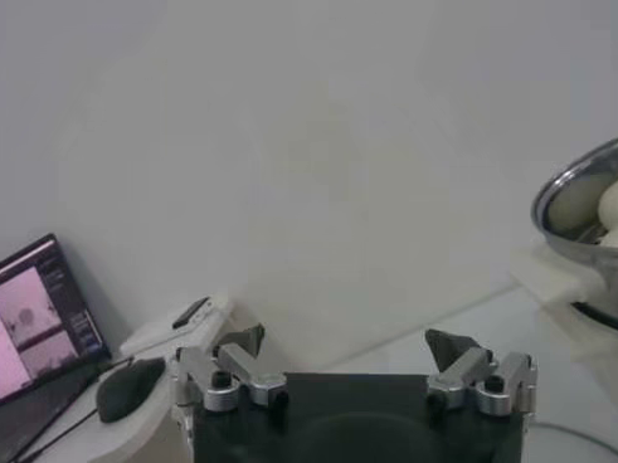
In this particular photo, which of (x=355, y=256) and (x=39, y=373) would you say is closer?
(x=355, y=256)

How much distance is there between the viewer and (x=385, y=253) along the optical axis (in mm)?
691

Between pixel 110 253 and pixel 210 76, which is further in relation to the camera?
pixel 110 253

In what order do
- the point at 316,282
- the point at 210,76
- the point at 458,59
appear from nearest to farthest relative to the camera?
the point at 458,59
the point at 210,76
the point at 316,282

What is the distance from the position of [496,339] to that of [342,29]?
1.667 ft

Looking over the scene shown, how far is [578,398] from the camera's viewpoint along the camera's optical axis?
434 millimetres

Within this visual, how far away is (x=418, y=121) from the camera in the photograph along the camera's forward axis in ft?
2.062

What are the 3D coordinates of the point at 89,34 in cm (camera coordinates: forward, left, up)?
(66.4, 34.2, 30.8)

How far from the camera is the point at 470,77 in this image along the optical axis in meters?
0.601

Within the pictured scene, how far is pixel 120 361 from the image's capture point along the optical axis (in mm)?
712

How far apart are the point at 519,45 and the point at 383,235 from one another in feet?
1.132

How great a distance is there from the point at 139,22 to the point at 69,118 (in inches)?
7.84

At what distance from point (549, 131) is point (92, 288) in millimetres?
828

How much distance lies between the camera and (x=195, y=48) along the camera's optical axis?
64.6 centimetres

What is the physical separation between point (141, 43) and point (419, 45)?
42.7 cm

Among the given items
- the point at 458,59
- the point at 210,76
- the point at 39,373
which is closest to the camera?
the point at 458,59

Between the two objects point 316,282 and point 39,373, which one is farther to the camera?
point 39,373

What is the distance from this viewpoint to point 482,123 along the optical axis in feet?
2.022

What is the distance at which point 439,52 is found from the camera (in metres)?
0.598

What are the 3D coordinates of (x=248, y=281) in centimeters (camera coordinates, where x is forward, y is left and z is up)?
(73.9, 10.6, -8.8)

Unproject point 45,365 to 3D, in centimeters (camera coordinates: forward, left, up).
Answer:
(78.8, 48.8, -24.9)

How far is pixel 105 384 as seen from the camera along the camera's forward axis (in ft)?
1.729

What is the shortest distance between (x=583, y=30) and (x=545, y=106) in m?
0.109
